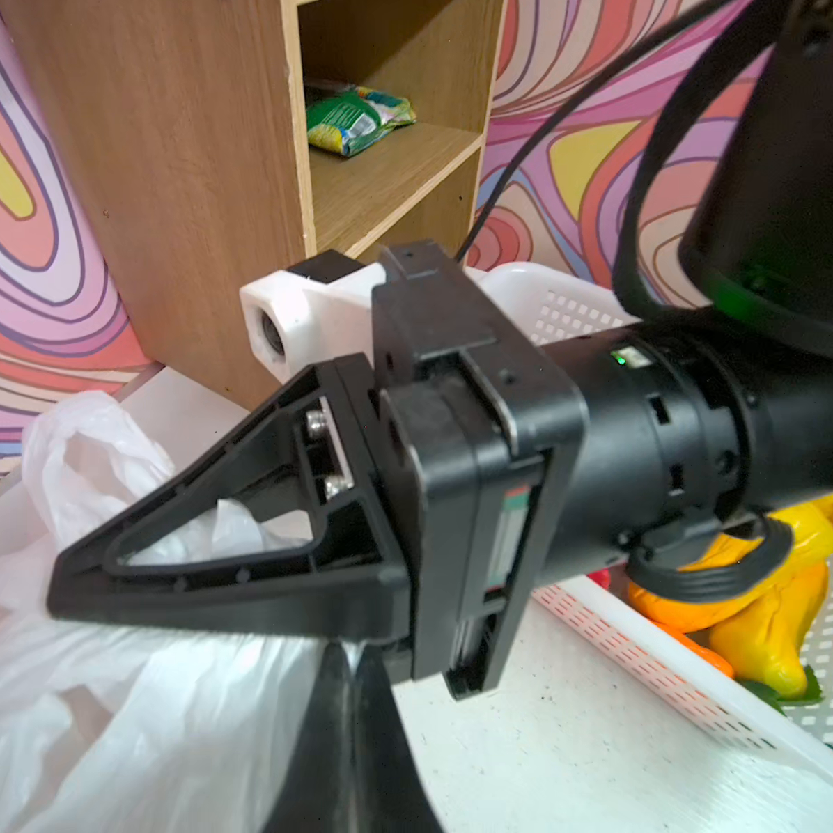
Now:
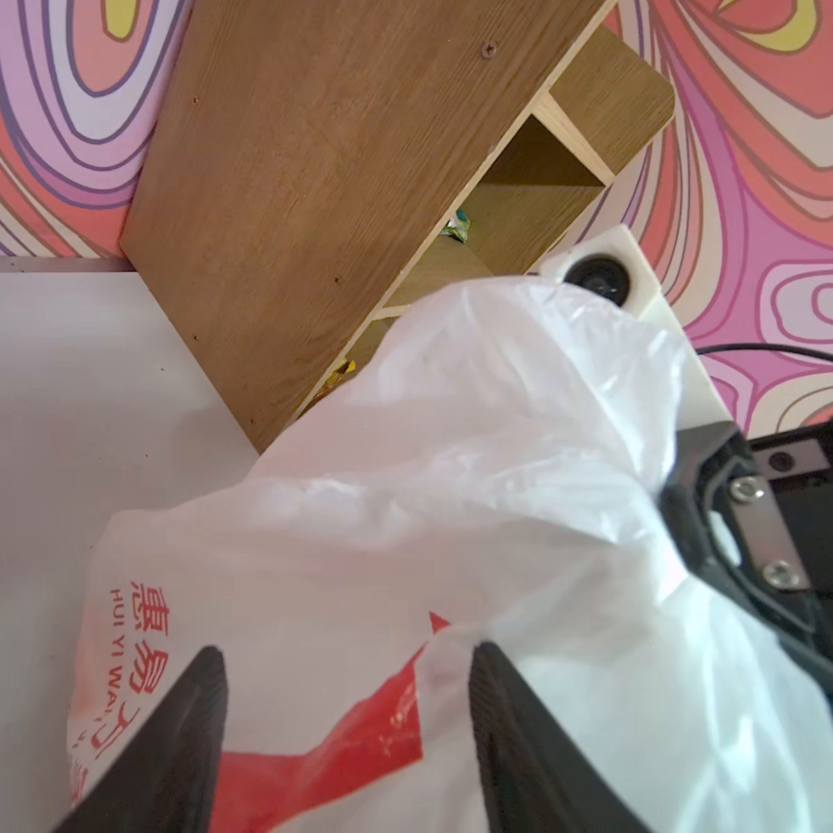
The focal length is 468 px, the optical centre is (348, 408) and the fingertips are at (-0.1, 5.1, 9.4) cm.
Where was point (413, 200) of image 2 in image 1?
[269, 167]
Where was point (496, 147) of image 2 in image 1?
[288, 64]
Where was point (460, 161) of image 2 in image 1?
[274, 104]
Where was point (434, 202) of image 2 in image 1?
[284, 155]
